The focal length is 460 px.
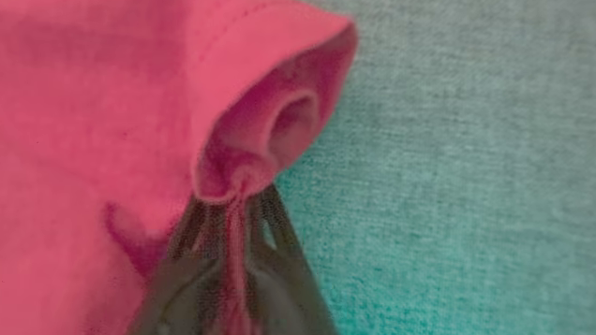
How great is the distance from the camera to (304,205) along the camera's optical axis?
101 millimetres

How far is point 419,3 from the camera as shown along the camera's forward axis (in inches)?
4.08

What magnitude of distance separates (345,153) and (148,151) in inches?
1.64

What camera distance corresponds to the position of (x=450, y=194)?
0.103m

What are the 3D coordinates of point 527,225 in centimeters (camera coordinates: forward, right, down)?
(10.4, 4.7, 1.2)

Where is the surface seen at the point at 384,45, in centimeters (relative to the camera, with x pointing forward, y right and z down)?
(10.3, 1.8, -2.6)

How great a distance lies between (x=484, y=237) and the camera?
0.338 feet

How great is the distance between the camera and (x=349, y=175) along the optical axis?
0.102 meters

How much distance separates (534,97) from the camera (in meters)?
0.104

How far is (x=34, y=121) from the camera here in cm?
9.0

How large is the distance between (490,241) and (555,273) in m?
0.015

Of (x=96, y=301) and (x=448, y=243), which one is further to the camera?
(x=448, y=243)

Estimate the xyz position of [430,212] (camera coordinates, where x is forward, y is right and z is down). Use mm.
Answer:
(102, 27, 9)

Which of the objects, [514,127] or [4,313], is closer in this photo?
[4,313]

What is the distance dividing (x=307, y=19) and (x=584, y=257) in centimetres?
7.6

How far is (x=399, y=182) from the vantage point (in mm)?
102

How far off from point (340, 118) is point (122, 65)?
47 mm

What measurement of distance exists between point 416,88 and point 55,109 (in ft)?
0.252

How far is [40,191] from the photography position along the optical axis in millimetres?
83

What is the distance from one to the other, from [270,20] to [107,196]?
0.152ft
